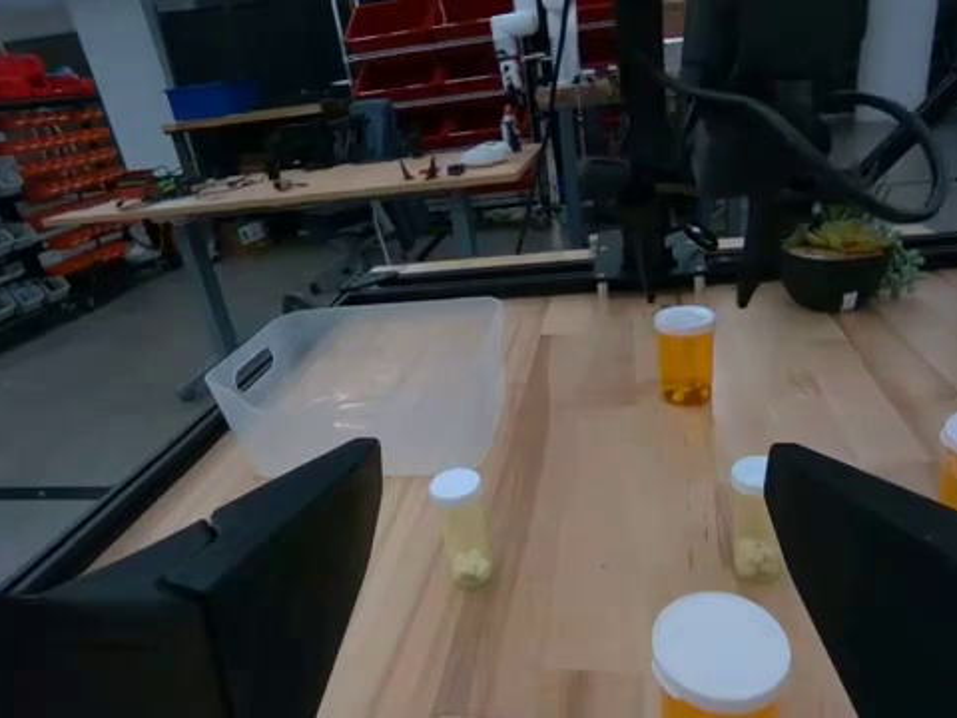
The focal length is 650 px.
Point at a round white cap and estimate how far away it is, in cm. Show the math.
Position in the image: (455, 485)
Opposite edges: (429, 488), (479, 488)
Size in pixels = 479 - 429 = 50 px
True size ≈ 2.6 cm
Distance = focal length * true size / size in pixels = 650 * 2.6 / 50 = 33.8 cm
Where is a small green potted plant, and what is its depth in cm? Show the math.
Position in the image: (850, 260)
Opposite edges: (782, 271), (902, 243)
Size in pixels = sqrt((902 - 782)^2 + (271 - 243)^2) = 123 px
True size ≈ 10.9 cm
Distance = focal length * true size / size in pixels = 650 * 10.9 / 123 = 57.6 cm
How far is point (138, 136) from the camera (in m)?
4.107
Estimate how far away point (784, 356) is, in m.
0.546
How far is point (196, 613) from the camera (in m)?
0.057
